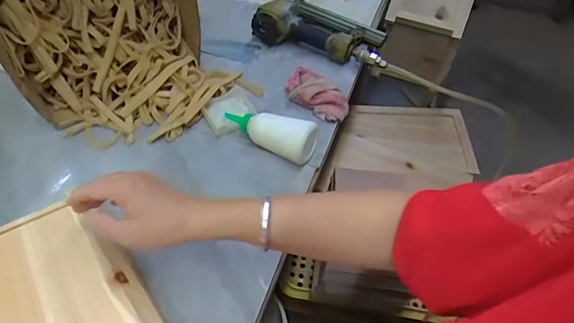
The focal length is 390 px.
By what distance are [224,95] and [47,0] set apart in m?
0.28

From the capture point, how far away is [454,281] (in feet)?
0.93

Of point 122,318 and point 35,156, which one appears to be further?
point 35,156

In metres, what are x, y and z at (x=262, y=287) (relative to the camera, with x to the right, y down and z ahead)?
(-0.030, 0.152, 0.474)

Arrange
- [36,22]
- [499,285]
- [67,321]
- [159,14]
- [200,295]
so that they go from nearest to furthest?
[499,285]
[67,321]
[200,295]
[36,22]
[159,14]

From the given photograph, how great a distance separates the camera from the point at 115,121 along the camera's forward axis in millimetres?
612

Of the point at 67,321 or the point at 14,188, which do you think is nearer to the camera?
the point at 67,321

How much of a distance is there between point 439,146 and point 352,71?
19.09 inches

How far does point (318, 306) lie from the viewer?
0.89 metres

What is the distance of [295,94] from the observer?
665 mm

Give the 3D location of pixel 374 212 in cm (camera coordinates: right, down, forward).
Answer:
(8.5, 4.9, 38.1)

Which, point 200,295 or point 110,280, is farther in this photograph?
point 200,295

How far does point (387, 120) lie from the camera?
3.857 ft

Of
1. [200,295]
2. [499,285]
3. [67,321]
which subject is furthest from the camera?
[200,295]

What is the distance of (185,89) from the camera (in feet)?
2.08

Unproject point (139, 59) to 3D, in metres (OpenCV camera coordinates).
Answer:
(-0.234, -0.161, 0.621)

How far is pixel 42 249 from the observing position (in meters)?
0.44

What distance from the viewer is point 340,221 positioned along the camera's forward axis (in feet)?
1.27

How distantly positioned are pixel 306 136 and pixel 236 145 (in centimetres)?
11.6

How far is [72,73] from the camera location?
24.10 inches

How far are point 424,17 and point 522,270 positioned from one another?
1.01m

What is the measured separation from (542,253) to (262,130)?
0.42 meters

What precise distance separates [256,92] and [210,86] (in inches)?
3.42
